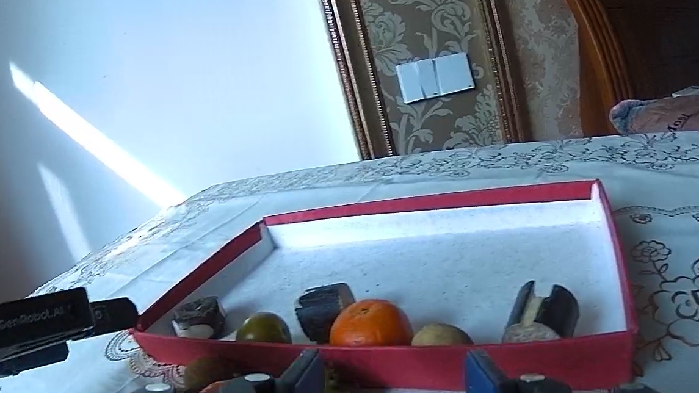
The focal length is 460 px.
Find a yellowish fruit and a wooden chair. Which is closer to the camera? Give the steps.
Yellowish fruit: at (441, 335), depth ~ 21.4 cm
Wooden chair: at (640, 38), depth ~ 103.6 cm
Depths: 21.4 < 103.6
Answer: yellowish fruit
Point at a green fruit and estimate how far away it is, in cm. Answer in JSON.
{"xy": [264, 329], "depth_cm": 26.0}
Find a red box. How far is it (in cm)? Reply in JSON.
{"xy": [560, 355], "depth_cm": 18.0}
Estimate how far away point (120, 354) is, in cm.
32.4
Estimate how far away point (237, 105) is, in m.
0.95
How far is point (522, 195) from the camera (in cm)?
34.9
